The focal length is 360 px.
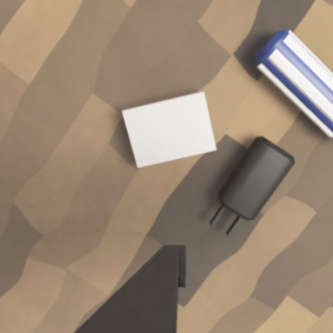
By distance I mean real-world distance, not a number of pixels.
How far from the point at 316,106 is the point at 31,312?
0.234 meters

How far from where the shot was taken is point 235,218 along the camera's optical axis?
0.237 m

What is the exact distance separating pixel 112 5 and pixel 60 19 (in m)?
0.031

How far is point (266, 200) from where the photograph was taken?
0.213 metres

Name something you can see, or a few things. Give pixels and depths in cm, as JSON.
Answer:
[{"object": "block", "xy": [169, 129], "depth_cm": 20.8}, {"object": "plug", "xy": [253, 181], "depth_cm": 20.8}, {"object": "screwdriver", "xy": [318, 93], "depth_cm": 19.1}]

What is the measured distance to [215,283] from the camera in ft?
0.816

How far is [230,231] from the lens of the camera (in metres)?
0.225

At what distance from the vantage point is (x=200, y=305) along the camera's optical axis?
0.254 m

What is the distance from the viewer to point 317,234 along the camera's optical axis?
9.27 inches

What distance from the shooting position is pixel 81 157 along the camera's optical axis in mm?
234

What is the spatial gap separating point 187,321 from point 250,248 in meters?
0.071

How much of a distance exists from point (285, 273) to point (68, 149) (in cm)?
16.6

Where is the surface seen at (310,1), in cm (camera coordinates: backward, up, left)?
(-20.3, 9.3, -8.2)

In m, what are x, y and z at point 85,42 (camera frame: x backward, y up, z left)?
(-0.218, 0.072, 0.047)

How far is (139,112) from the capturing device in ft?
0.678
